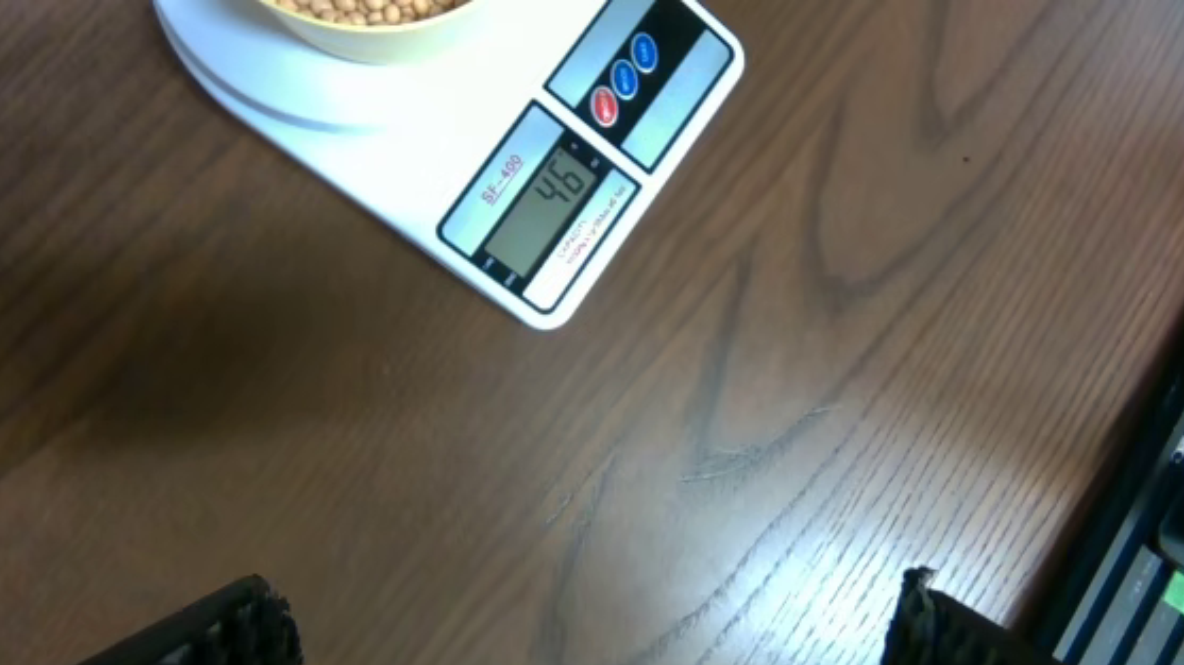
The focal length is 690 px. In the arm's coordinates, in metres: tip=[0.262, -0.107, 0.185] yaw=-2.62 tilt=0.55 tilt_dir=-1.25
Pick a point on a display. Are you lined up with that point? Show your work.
Display: pixel (564, 181)
Going straight down, the gripper lands at: (536, 501)
Error right in the image ≈ 0.007 m
Error up in the image ≈ 0.129 m
Image right, in the arm's axes = (cos(yaw), sin(yaw)) = (cos(-2.62), sin(-2.62)) = (-0.867, -0.498)
Image up, in the arm's axes = (-sin(yaw), cos(yaw)) = (0.498, -0.867)
Move = error right × image right + error up × image up = 0.007 × (-0.867, -0.498) + 0.129 × (0.498, -0.867) = (0.058, -0.115) m
Goal = tip + move = (0.262, -0.107) + (0.058, -0.115) = (0.320, -0.222) m
Distance to move = √(0.058² + (-0.115)²) = 0.129 m
Lined up (within 0.02 m)? 0.129 ≥ 0.02, so no
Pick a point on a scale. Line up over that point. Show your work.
Scale: pixel (509, 145)
Going straight down, the gripper lands at: (536, 501)
Error right in the image ≈ -0.015 m
Error up in the image ≈ 0.140 m
Image right, in the arm's axes = (cos(yaw), sin(yaw)) = (cos(-2.62), sin(-2.62)) = (-0.867, -0.498)
Image up, in the arm's axes = (-sin(yaw), cos(yaw)) = (0.498, -0.867)
Move = error right × image right + error up × image up = -0.015 × (-0.867, -0.498) + 0.140 × (0.498, -0.867) = (0.083, -0.114) m
Goal = tip + move = (0.262, -0.107) + (0.083, -0.114) = (0.345, -0.221) m
Distance to move = √(0.083² + (-0.114)²) = 0.141 m
Lined up to begin with (within 0.02 m)? 0.141 ≥ 0.02, so no
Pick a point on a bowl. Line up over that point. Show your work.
Bowl: pixel (400, 43)
Going straight down, the gripper lands at: (536, 501)
Error right in the image ≈ -0.051 m
Error up in the image ≈ 0.153 m
Image right, in the arm's axes = (cos(yaw), sin(yaw)) = (cos(-2.62), sin(-2.62)) = (-0.867, -0.498)
Image up, in the arm's axes = (-sin(yaw), cos(yaw)) = (0.498, -0.867)
Move = error right × image right + error up × image up = -0.051 × (-0.867, -0.498) + 0.153 × (0.498, -0.867) = (0.120, -0.107) m
Goal = tip + move = (0.262, -0.107) + (0.120, -0.107) = (0.382, -0.214) m
Distance to move = √(0.120² + (-0.107)²) = 0.161 m
Lined up to begin with (within 0.02 m)? 0.161 ≥ 0.02, so no
